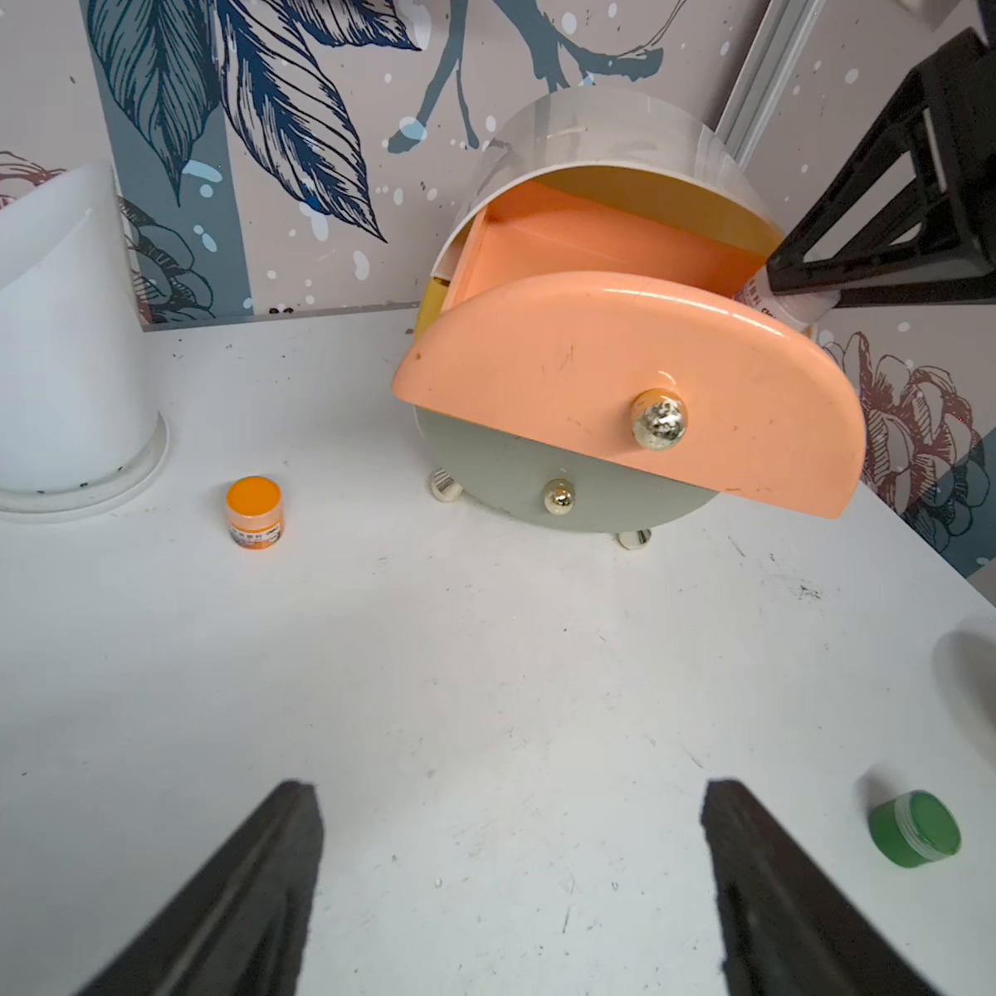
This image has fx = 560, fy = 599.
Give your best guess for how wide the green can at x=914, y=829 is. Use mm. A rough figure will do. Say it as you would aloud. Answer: forty-seven millimetres
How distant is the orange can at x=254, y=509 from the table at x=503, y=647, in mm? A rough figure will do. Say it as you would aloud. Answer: one hundred eighty millimetres
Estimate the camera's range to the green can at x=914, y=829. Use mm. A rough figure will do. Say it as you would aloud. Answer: three hundred twenty-seven millimetres
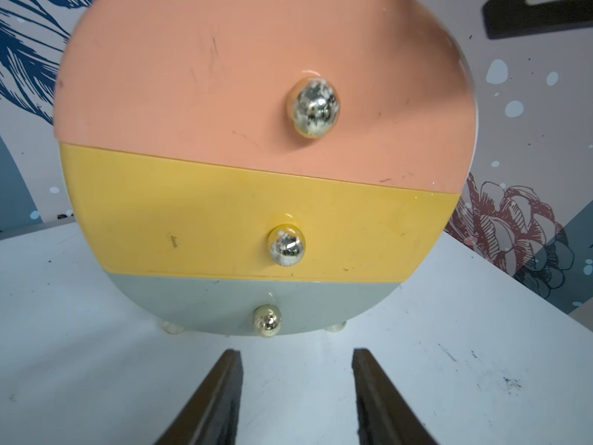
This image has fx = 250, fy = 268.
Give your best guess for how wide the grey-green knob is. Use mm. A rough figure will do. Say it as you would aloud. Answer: twenty millimetres
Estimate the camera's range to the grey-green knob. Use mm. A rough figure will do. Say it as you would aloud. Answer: one hundred sixty-nine millimetres
